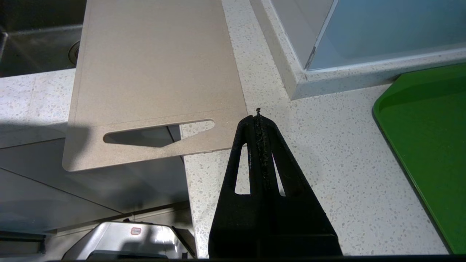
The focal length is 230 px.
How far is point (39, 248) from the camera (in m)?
1.018
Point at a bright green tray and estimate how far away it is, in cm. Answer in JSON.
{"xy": [419, 107], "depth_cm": 36.3}
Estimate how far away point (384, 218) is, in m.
0.284
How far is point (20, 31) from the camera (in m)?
0.668
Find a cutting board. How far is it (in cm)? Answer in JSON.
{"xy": [157, 79], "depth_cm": 36.5}
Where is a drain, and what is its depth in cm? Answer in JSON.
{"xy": [71, 53], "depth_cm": 64.9}
